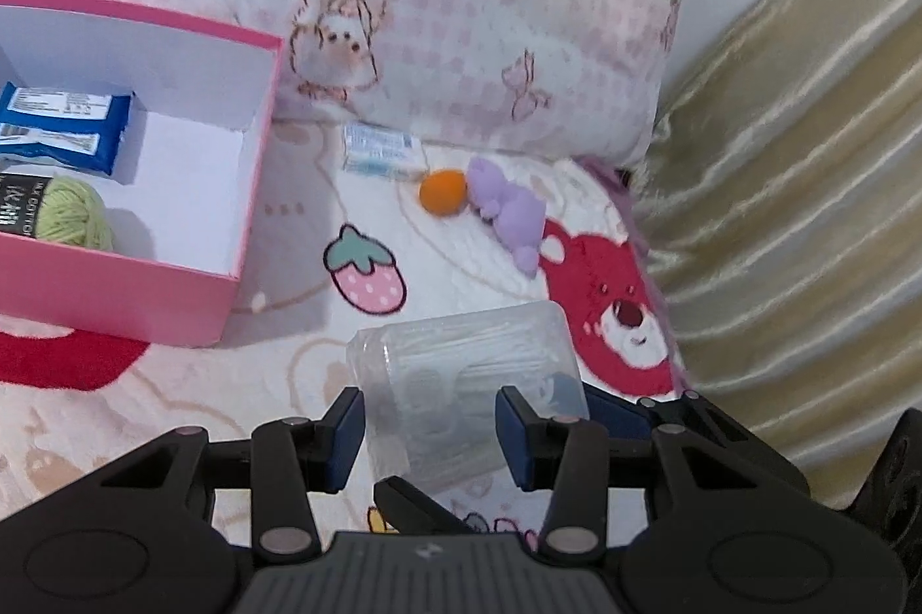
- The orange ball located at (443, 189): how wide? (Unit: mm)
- 44 millimetres wide.
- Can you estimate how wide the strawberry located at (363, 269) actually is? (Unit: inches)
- Approximately 3.0 inches.
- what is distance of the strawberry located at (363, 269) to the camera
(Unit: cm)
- Roughly 38.9 centimetres from the viewpoint.
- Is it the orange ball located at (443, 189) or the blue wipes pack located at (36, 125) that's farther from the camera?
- It's the orange ball.
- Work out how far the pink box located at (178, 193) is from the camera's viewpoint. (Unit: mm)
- 337 millimetres.
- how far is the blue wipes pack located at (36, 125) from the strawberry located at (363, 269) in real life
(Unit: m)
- Close to 0.294 metres.
